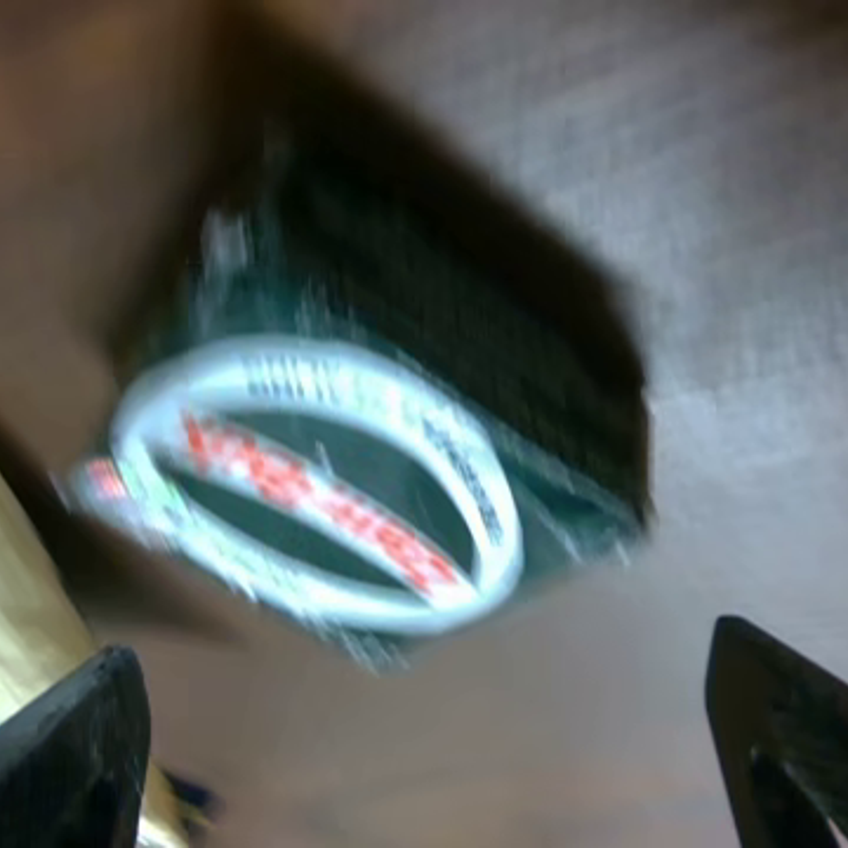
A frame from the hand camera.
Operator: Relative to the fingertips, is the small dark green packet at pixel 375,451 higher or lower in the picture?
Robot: higher
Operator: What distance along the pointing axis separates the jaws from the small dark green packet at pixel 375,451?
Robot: 12 mm
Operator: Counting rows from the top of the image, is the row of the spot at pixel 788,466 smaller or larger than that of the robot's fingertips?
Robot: smaller
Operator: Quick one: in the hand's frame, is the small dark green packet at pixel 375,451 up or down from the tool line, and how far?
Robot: up: 29 mm
